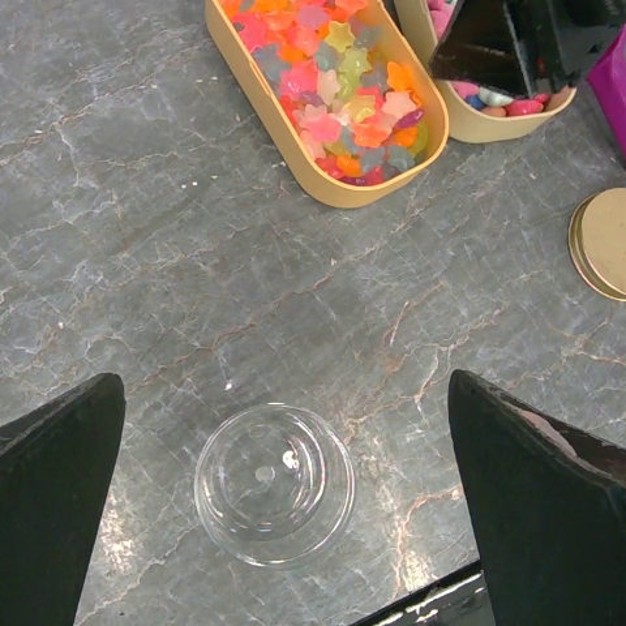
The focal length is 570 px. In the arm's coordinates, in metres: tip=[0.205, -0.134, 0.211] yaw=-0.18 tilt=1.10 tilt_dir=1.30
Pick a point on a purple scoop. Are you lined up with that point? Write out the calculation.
Purple scoop: at (613, 84)
Where the gripper would land if lowered straight down: (229, 413)
Offset right in the picture: about 0.268 m
Offset up in the picture: about 0.228 m
Picture right, in the arm's axes = (cos(yaw), sin(yaw)) = (cos(-0.18), sin(-0.18)) = (0.984, -0.179)
Picture up, in the arm's axes = (-sin(yaw), cos(yaw)) = (0.179, 0.984)
Move = offset right * picture right + offset up * picture up = 0.268 * (0.984, -0.179) + 0.228 * (0.179, 0.984) = (0.305, 0.176) m
Target = tip + move = (0.205, -0.134) + (0.305, 0.176) = (0.510, 0.042) m
Length of the move = sqrt(0.305^2 + 0.176^2) = 0.352 m
Lined up (within 0.02 m)? 0.352 >= 0.02, so no
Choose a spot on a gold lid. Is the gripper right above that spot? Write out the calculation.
Gold lid: at (625, 253)
Where the gripper would land if lowered straight down: (229, 413)
Offset right in the picture: about 0.281 m
Offset up in the picture: about 0.110 m
Picture right, in the arm's axes = (cos(yaw), sin(yaw)) = (cos(-0.18), sin(-0.18)) = (0.984, -0.179)
Picture up, in the arm's axes = (-sin(yaw), cos(yaw)) = (0.179, 0.984)
Move = offset right * picture right + offset up * picture up = 0.281 * (0.984, -0.179) + 0.110 * (0.179, 0.984) = (0.296, 0.058) m
Target = tip + move = (0.205, -0.134) + (0.296, 0.058) = (0.501, -0.076) m
Length of the move = sqrt(0.296^2 + 0.058^2) = 0.302 m
Lined up (within 0.02 m)? 0.302 >= 0.02, so no
